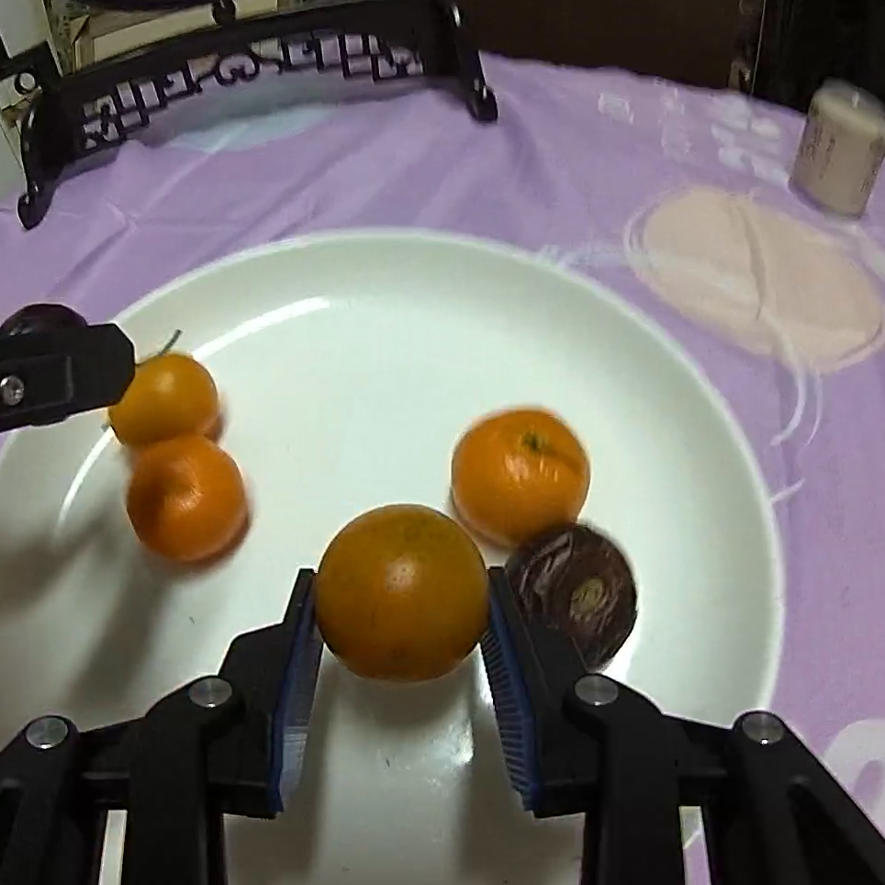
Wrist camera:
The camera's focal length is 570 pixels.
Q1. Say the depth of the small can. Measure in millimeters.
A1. 255 mm

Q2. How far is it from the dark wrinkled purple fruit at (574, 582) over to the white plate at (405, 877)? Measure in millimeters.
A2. 91 mm

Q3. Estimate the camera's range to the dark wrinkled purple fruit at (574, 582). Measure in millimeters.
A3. 139 mm

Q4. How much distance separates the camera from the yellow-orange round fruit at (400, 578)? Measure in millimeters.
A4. 104 mm

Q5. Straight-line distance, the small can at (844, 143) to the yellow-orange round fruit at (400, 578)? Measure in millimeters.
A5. 404 mm

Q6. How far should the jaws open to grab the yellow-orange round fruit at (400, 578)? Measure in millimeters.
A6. 34 mm

